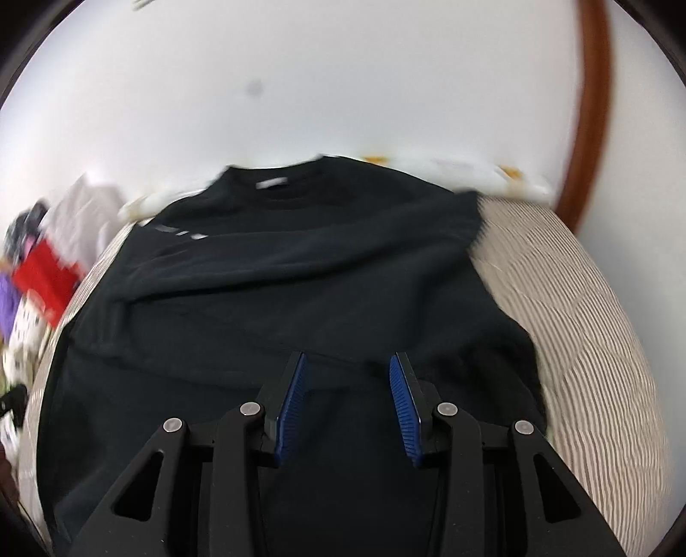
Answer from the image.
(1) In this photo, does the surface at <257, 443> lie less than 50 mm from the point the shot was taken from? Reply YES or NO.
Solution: NO
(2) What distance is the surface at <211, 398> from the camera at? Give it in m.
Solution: approx. 0.175 m
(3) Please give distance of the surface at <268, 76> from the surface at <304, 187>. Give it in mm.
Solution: approx. 215 mm
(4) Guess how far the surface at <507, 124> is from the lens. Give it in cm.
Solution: approx. 33.8 cm
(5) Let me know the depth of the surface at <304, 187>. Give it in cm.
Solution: approx. 36.6 cm
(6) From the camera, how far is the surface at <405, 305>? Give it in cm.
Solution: approx. 20.9 cm
